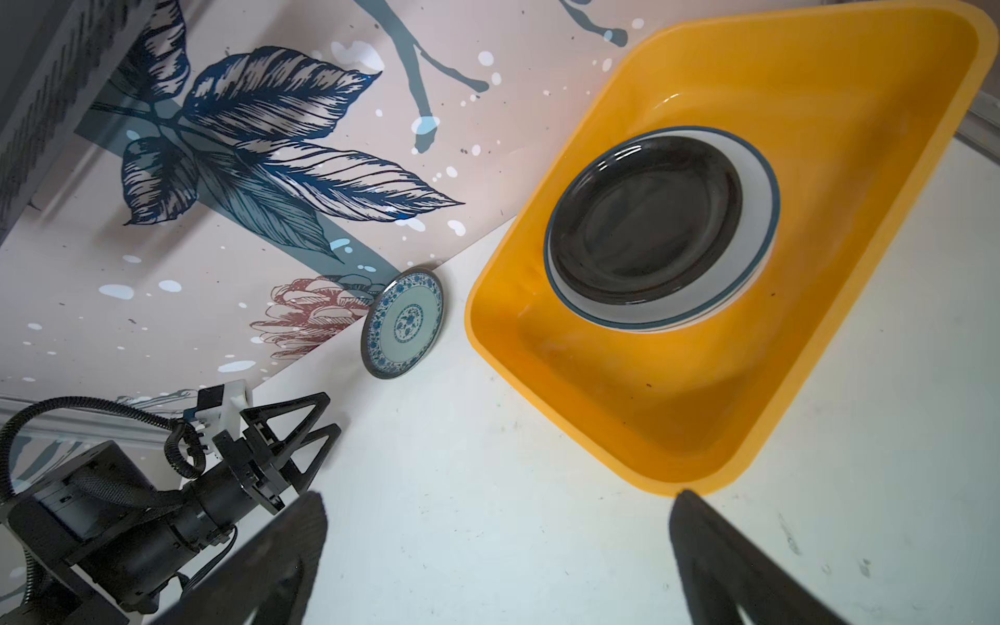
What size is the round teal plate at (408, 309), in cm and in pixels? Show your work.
Real span ≈ 15.0 cm
Edge pixels: (376, 376), (429, 271)
Span in the image = √((429 - 376)² + (376 - 271)²) = 118 px
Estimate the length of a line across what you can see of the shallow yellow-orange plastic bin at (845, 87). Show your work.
Real span ≈ 25.9 cm
Edge pixels: (589, 109), (864, 284)
Span in the image = √((864 - 589)² + (284 - 109)²) = 326 px
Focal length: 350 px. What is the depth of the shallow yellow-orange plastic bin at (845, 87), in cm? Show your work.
Distance = focal length · real span / span in the image = 350 · 25.9 / 326 = 27.8 cm
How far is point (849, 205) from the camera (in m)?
0.265
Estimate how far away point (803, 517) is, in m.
0.217
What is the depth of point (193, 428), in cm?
36.4
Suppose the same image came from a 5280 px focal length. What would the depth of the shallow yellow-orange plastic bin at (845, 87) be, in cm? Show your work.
Distance = focal length · real span / span in the image = 5280 · 25.9 / 326 = 419.5 cm
